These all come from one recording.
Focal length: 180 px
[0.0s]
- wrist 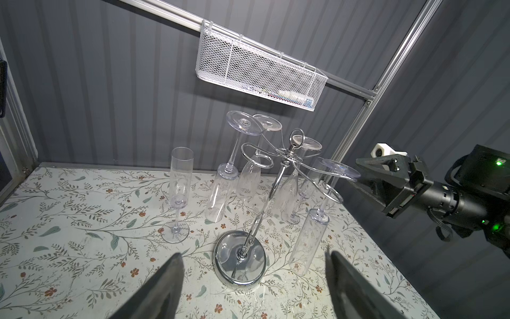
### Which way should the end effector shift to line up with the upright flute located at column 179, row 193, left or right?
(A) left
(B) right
A

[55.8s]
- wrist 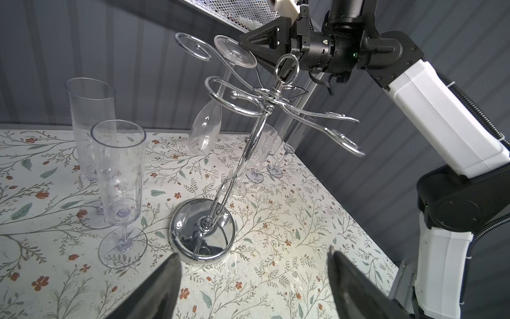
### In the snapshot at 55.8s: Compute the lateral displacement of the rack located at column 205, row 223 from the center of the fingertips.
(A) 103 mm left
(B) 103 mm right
A

